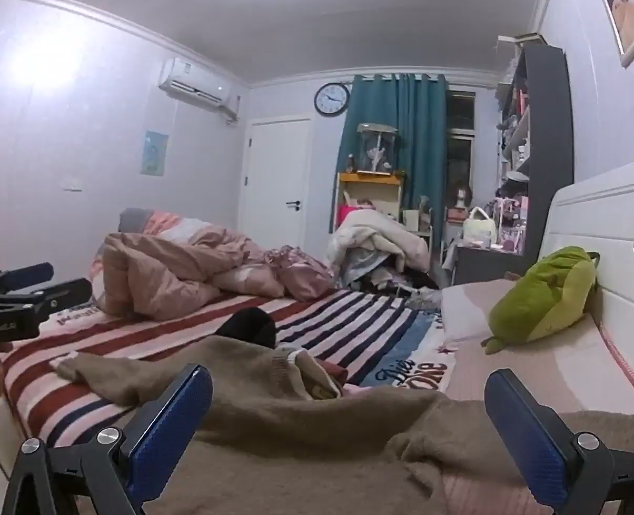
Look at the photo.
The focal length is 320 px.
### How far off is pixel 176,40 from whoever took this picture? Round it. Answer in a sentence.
The scene depth at pixel 176,40 is 8 ft.

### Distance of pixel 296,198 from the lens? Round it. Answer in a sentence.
The range from the camera to pixel 296,198 is 12 ft.

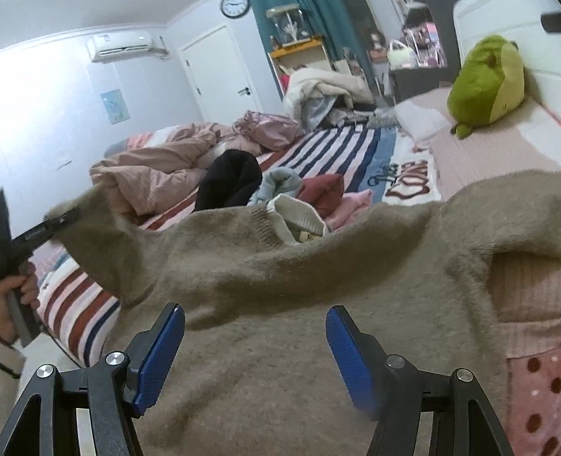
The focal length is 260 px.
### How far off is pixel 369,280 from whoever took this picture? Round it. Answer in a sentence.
The scene depth at pixel 369,280 is 1 ft.

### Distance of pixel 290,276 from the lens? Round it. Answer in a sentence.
The range from the camera to pixel 290,276 is 1 ft.

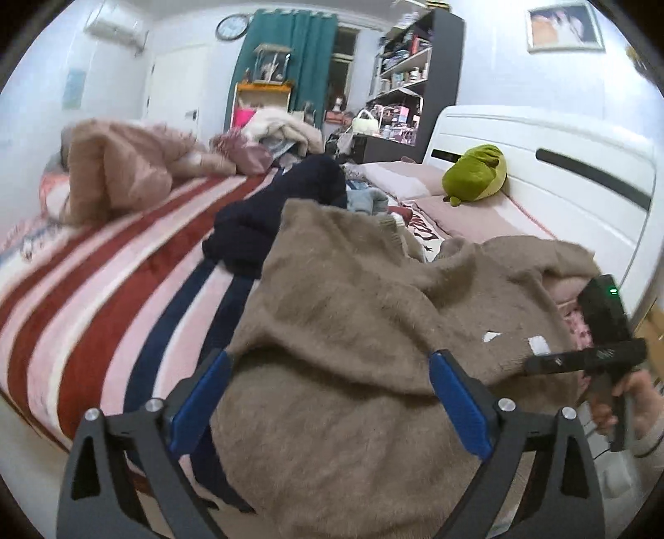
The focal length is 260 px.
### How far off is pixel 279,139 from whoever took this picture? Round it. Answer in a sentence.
The scene depth at pixel 279,139 is 5 ft.

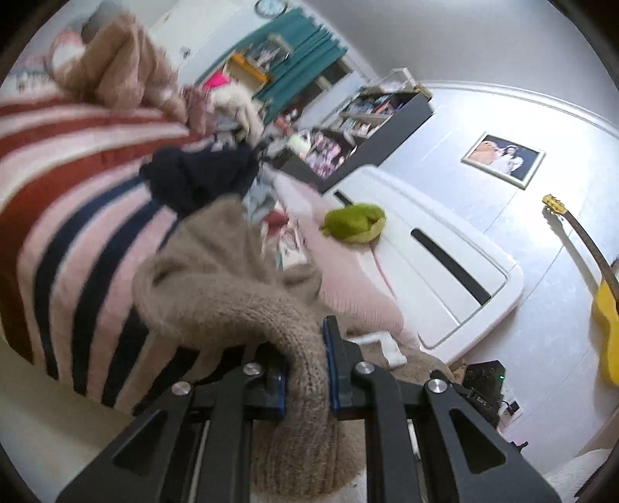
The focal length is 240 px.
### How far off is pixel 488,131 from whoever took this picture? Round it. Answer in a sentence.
The scene depth at pixel 488,131 is 4 ft.

